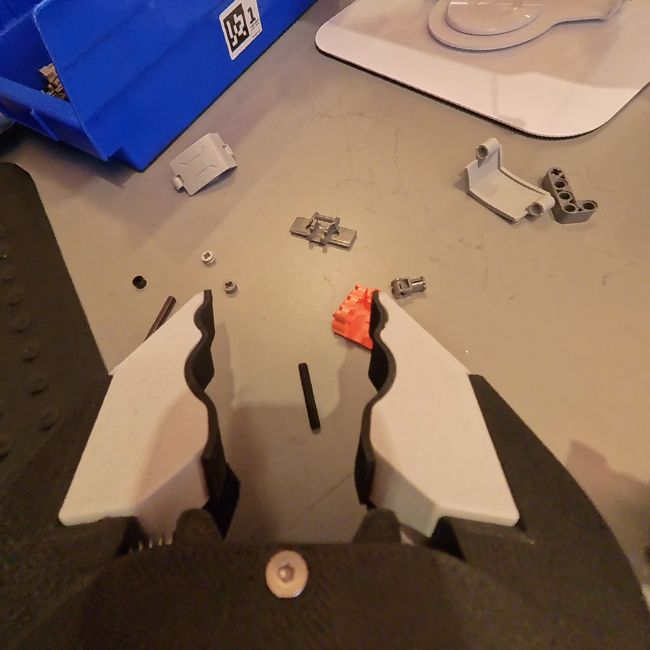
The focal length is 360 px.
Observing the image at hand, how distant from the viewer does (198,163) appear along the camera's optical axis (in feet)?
0.756

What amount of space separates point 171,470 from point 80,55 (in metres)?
0.237

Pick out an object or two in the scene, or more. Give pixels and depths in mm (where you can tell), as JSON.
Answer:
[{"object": "grey table", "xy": [469, 359]}, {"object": "tread link", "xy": [323, 231], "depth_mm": 208}, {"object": "black axle", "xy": [309, 397], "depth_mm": 166}, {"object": "curved panel", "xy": [504, 187], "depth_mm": 206}, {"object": "flat panel", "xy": [204, 164], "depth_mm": 231}, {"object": "L-beam", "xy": [566, 198], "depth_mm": 195}]

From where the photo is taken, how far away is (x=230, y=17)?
10.14 inches

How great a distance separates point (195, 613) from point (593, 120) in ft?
0.928

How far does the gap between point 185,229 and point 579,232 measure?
0.220 metres

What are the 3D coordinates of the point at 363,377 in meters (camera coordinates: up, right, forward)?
(-0.025, 0.017, 0.171)

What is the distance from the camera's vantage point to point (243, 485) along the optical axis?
155 millimetres

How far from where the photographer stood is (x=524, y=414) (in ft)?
0.512

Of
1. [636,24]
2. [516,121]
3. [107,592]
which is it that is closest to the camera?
[107,592]

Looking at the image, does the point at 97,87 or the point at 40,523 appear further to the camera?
the point at 97,87

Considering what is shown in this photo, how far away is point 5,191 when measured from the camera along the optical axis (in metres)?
0.241

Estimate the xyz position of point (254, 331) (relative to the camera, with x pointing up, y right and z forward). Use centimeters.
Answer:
(-0.3, -3.9, 18.8)

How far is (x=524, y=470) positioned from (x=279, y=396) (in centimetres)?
11.6

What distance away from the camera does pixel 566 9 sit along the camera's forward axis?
255mm

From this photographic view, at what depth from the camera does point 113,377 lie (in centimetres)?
8.4

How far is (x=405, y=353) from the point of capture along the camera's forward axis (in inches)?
3.94
